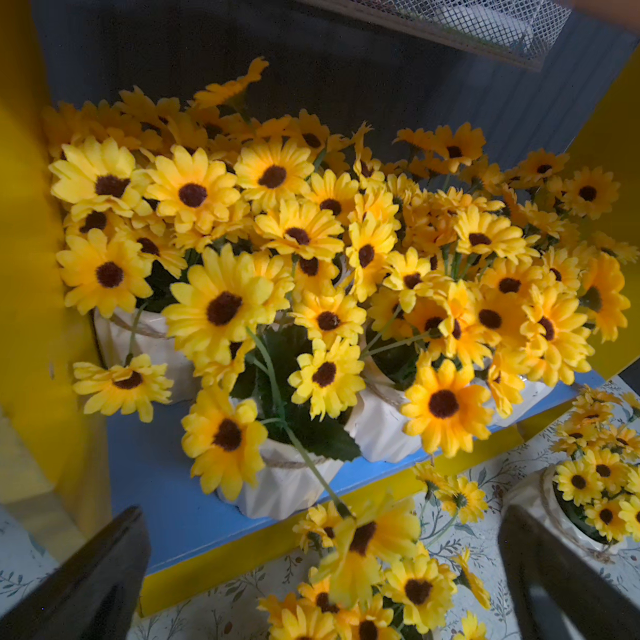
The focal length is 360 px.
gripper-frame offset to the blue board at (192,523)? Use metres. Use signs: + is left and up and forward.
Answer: (0.076, -0.108, 0.076)
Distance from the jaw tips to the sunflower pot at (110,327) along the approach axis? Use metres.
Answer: 0.119
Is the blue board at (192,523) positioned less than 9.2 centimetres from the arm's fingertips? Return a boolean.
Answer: False
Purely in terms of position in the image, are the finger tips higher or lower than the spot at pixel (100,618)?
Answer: Higher
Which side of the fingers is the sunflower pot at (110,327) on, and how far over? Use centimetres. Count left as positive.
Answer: 12.1
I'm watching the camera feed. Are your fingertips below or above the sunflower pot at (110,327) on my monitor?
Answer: Below
